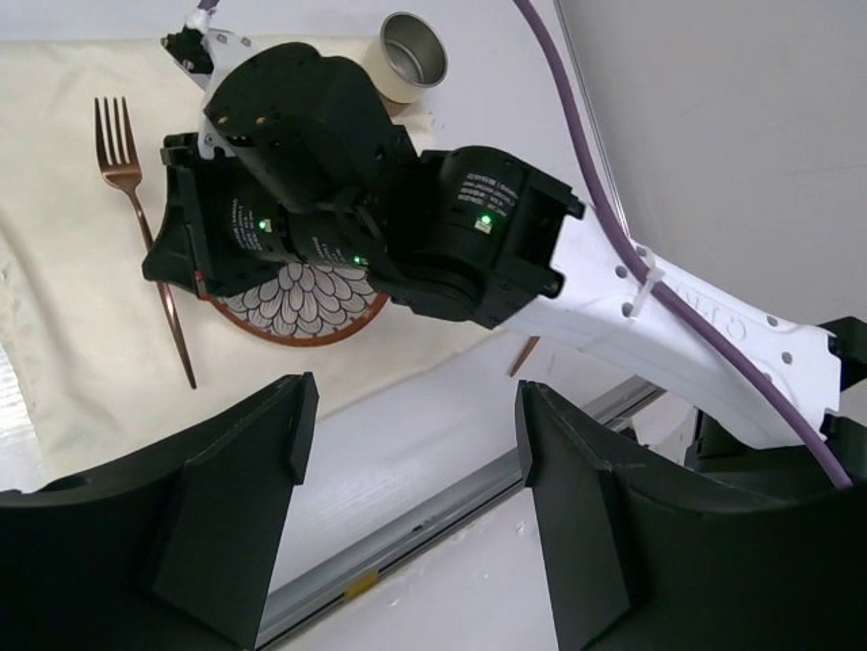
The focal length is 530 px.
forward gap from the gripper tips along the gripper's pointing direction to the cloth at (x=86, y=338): 7in
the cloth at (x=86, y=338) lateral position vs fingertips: 10in to the left
